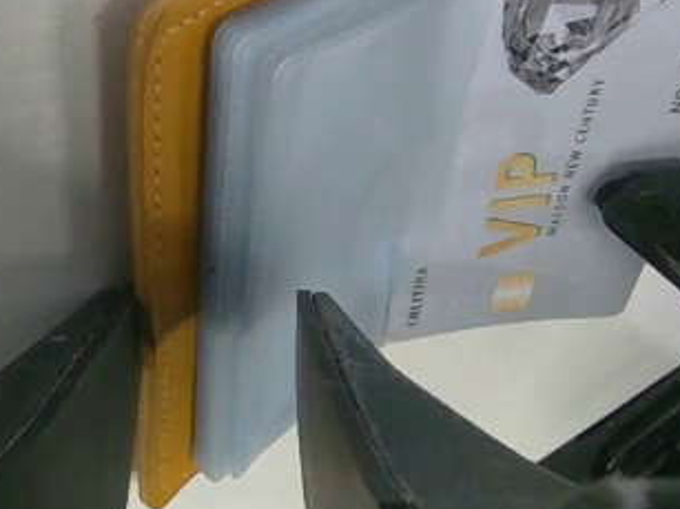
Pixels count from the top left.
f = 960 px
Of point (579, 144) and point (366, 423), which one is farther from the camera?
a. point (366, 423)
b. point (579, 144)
b

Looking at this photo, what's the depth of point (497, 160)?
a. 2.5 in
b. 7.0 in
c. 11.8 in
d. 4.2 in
b

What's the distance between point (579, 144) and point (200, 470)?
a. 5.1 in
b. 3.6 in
b

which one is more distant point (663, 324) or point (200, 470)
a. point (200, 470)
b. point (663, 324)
b

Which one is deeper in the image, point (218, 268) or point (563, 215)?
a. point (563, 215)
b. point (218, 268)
a

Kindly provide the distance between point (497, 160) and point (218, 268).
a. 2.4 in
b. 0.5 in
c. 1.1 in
a

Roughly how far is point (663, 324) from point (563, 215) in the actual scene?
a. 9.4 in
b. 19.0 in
a

